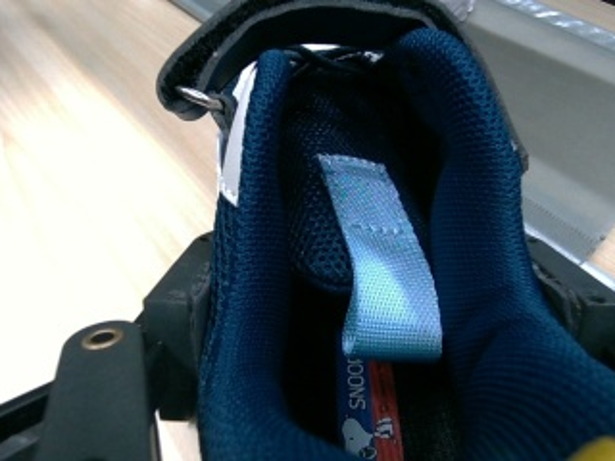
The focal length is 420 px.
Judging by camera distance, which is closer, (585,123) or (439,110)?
(439,110)

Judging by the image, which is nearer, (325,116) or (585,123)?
(325,116)

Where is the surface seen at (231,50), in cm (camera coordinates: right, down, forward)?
(-1.6, -3.7, 8.7)

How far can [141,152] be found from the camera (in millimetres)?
257

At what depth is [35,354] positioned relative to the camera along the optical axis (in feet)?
0.591

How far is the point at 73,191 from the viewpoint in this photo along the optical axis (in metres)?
0.236

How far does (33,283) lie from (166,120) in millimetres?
128

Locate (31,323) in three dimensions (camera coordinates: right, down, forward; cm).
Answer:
(-12.1, 4.1, 18.8)

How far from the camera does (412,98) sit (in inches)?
3.40

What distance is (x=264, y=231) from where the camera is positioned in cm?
7.3

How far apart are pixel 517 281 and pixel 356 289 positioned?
0.028 metres

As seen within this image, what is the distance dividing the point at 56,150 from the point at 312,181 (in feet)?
0.754

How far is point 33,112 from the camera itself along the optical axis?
27.8 cm

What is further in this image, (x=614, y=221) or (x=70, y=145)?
(x=70, y=145)

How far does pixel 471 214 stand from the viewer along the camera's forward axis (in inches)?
2.90

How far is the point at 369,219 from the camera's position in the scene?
0.275ft

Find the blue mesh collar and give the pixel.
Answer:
(371, 231)

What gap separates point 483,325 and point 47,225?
22.4 centimetres
